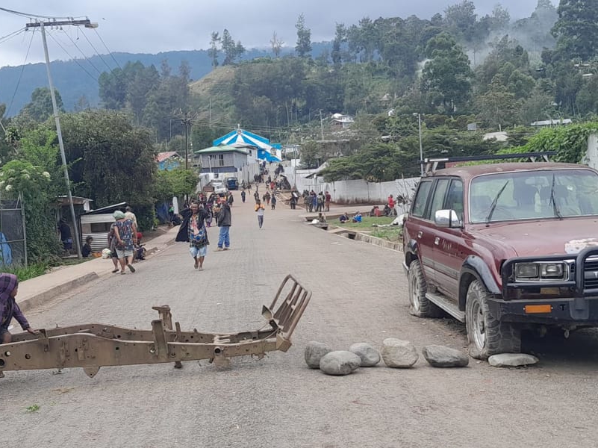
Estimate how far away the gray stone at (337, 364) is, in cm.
696.9
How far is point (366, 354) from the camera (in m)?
7.305
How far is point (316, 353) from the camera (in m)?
7.219
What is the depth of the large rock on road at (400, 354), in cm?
715.2
